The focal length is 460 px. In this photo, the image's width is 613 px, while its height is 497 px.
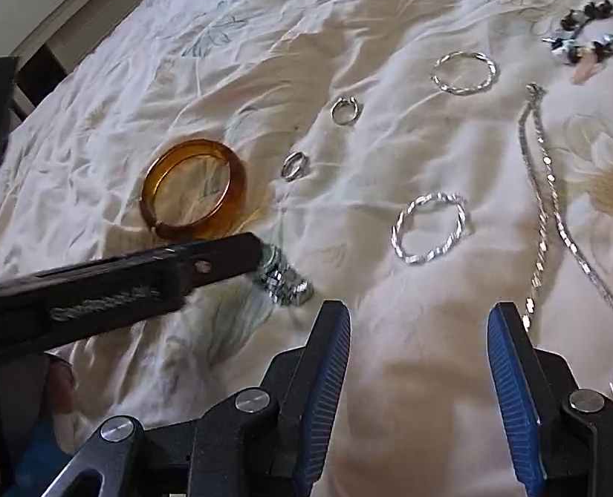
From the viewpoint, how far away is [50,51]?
1.246 metres

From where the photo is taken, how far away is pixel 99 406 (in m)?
0.254

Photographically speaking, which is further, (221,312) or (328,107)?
(328,107)

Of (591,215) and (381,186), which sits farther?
(381,186)

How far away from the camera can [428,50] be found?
0.282 m

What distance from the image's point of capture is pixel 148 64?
20.79 inches

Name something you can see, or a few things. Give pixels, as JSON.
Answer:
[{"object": "beaded bracelet", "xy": [611, 30]}, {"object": "silver chain", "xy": [563, 240]}]

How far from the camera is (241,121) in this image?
1.047ft

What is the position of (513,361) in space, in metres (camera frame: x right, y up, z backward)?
(0.043, -0.025, -0.089)

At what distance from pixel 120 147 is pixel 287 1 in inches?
8.85

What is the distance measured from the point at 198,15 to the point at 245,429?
24.76 inches

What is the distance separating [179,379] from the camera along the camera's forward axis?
0.234 m

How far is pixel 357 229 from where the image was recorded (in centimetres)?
23.3

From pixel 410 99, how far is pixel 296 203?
9.4 cm

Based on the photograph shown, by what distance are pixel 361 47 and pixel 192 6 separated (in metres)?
0.456

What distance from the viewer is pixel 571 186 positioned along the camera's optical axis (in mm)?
179

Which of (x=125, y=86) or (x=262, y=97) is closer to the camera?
(x=262, y=97)

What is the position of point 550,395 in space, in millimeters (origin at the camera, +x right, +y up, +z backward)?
(45, -30, -77)
